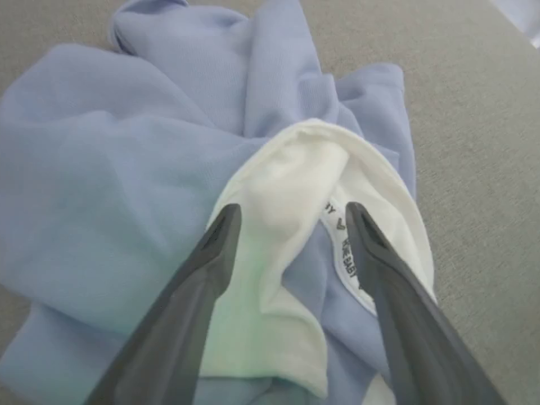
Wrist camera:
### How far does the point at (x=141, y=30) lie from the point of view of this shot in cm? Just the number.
18.0

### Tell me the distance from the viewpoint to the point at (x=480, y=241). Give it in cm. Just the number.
20.0

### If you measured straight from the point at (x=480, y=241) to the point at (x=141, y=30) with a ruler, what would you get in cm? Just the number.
28.6

